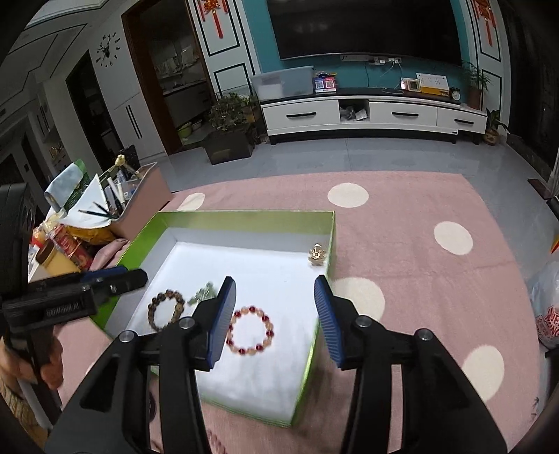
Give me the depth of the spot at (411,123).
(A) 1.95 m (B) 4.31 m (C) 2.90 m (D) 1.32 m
D

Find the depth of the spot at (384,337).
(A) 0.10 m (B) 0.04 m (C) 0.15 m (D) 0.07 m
D

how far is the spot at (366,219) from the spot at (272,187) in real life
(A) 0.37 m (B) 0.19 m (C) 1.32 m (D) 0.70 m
B

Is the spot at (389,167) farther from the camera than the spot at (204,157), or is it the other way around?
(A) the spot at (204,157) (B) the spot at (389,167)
A

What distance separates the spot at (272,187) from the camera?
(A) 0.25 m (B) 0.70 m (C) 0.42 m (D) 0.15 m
C

